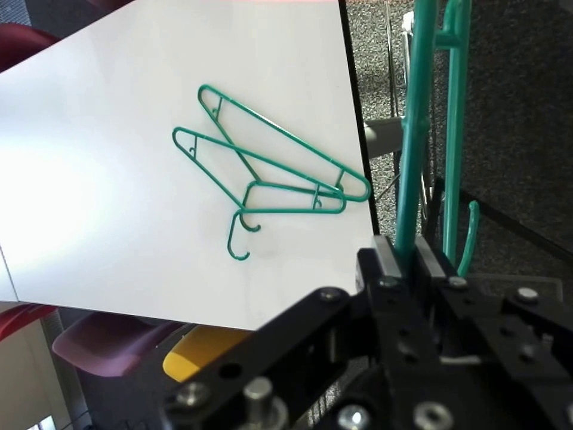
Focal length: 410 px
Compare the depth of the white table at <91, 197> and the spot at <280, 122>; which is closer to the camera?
the spot at <280, 122>
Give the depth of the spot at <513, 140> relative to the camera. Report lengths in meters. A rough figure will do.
1.18 meters
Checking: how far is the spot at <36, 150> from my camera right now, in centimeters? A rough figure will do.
126 centimeters
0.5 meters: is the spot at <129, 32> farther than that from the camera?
yes
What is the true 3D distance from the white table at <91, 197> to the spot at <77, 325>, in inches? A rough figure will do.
23 inches
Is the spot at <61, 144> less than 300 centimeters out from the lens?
yes
